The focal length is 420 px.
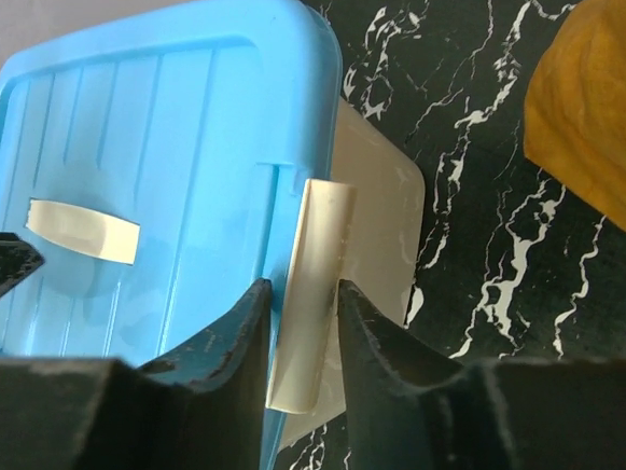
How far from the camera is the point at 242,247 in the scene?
0.539 ft

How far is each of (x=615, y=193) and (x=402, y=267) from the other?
0.129m

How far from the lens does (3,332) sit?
28.1 centimetres

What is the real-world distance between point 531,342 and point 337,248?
0.609 feet

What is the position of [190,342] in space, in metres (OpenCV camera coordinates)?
(-0.026, 0.023, 0.089)

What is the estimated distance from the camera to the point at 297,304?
142 mm

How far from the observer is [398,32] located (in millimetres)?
342

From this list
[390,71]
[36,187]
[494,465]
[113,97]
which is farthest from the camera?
[390,71]

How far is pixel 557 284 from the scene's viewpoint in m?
0.258

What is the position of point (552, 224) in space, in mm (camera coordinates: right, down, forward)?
(150, -6, 263)

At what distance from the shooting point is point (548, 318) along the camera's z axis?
258 millimetres

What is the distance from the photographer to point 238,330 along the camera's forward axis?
95 millimetres

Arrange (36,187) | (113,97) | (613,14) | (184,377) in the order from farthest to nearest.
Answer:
(36,187)
(113,97)
(613,14)
(184,377)

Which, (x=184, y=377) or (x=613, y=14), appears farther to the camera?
(x=613, y=14)

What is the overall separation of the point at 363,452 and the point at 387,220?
0.608ft

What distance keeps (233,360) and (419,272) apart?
24.9cm

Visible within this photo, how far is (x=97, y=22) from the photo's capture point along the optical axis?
1.431 feet

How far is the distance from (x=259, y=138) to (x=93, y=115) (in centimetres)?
13.6

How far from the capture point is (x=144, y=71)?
21.6 cm

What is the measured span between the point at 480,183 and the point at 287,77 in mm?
186

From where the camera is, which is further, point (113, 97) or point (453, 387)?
point (113, 97)

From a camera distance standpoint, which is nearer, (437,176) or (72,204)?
(72,204)

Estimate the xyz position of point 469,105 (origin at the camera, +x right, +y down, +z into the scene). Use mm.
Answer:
(112, -93, 302)
